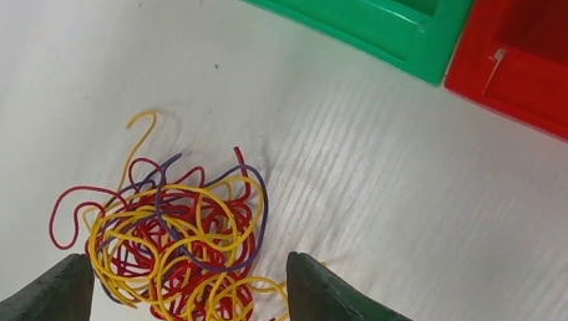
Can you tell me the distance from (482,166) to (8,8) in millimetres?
324

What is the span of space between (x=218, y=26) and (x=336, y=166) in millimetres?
103

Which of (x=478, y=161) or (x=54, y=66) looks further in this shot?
(x=54, y=66)

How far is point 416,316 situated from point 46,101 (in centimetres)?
26.6

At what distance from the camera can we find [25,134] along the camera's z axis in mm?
357

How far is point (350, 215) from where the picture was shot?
27.3cm

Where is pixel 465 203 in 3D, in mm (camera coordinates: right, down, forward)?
(79, 20, 255)

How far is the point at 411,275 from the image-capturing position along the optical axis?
10.31 inches

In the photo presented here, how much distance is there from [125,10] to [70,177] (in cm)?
11.3

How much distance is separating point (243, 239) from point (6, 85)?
22.4 centimetres

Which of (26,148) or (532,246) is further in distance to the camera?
(26,148)

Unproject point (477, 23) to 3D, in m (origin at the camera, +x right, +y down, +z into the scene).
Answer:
(0.065, -0.046, 0.202)

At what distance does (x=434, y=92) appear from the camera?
0.262 metres

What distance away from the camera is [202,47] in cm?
30.7

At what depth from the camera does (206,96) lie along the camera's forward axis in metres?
0.305

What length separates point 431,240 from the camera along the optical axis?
0.851 feet

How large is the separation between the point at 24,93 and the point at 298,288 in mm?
300

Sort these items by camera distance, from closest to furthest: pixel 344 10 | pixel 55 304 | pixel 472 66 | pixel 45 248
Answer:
pixel 55 304 → pixel 472 66 → pixel 344 10 → pixel 45 248

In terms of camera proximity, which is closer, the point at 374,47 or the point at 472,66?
the point at 472,66

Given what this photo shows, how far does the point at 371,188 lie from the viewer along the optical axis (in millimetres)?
270

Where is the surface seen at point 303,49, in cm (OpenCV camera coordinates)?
(0.8, -5.6, 28.5)

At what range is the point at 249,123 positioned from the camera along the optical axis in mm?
294

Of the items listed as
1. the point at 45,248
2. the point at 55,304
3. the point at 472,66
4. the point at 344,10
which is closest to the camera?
the point at 55,304
